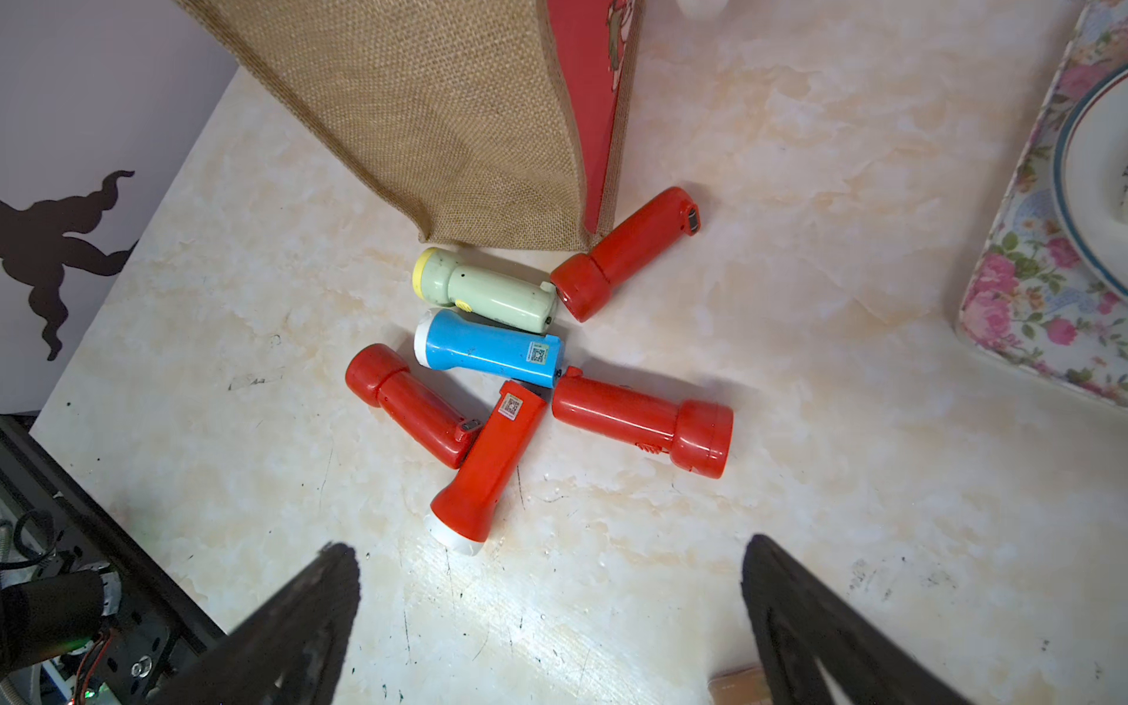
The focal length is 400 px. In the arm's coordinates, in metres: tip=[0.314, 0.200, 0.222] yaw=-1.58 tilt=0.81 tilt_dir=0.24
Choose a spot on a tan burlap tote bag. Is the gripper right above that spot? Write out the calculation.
Tan burlap tote bag: at (429, 89)
Going straight down, the gripper lands at: (623, 505)
Error right in the image: about -0.079 m
Error up in the image: about 0.204 m
Image right, in the arm's axes = (cos(yaw), sin(yaw)) = (cos(-1.58), sin(-1.58)) = (-0.009, -1.000)
Image up, in the arm's axes = (-sin(yaw), cos(yaw)) = (1.000, -0.009)
Move = error right * image right + error up * image up = -0.079 * (-0.009, -1.000) + 0.204 * (1.000, -0.009) = (0.205, 0.077) m
New position = tip + move = (0.314, 0.200) + (0.205, 0.077) = (0.519, 0.277) m
Length of the move = sqrt(0.205^2 + 0.077^2) = 0.219 m
Lined up (within 0.02 m)? 0.219 >= 0.02, so no
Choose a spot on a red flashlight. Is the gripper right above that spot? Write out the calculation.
Red flashlight: at (585, 280)
Going straight down, the gripper lands at: (623, 505)
Error right in the image: about -0.016 m
Error up in the image: about 0.150 m
Image right, in the arm's axes = (cos(yaw), sin(yaw)) = (cos(-1.58), sin(-1.58)) = (-0.009, -1.000)
Image up, in the arm's axes = (-sin(yaw), cos(yaw)) = (1.000, -0.009)
Move = error right * image right + error up * image up = -0.016 * (-0.009, -1.000) + 0.150 * (1.000, -0.009) = (0.150, 0.015) m
New position = tip + move = (0.314, 0.200) + (0.150, 0.015) = (0.464, 0.215) m
Length of the move = sqrt(0.150^2 + 0.015^2) = 0.151 m
Lined up (within 0.02 m)? 0.151 >= 0.02, so no
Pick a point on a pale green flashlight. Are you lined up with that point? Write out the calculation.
Pale green flashlight: at (448, 282)
Going straight down, the gripper lands at: (623, 505)
Error right in the image: about -0.133 m
Error up in the image: about 0.163 m
Image right, in the arm's axes = (cos(yaw), sin(yaw)) = (cos(-1.58), sin(-1.58)) = (-0.009, -1.000)
Image up, in the arm's axes = (-sin(yaw), cos(yaw)) = (1.000, -0.009)
Move = error right * image right + error up * image up = -0.133 * (-0.009, -1.000) + 0.163 * (1.000, -0.009) = (0.164, 0.132) m
New position = tip + move = (0.314, 0.200) + (0.164, 0.132) = (0.478, 0.332) m
Length of the move = sqrt(0.164^2 + 0.132^2) = 0.211 m
Lined up (within 0.02 m)? 0.211 >= 0.02, so no
